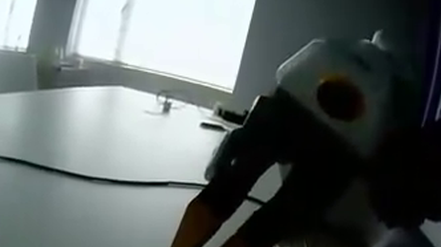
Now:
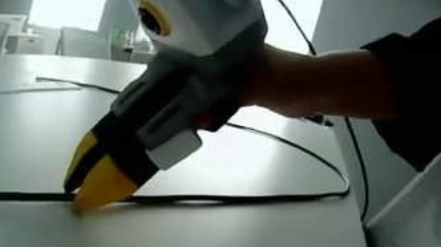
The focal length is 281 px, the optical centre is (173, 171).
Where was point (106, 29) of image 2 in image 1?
[35, 48]
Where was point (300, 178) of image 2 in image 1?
out of view
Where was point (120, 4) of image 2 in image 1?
[48, 19]
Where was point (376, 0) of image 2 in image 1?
out of view
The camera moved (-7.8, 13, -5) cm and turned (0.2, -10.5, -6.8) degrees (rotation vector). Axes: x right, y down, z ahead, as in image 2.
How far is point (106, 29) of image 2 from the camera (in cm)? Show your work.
Match in image 1: (35, 48)
Lens distortion: too large to triangulate
Depth by eye ~ 332.3 cm
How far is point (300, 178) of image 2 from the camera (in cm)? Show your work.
Match in image 1: out of view, so can't triangulate
Depth by eye ~ 41.8 cm
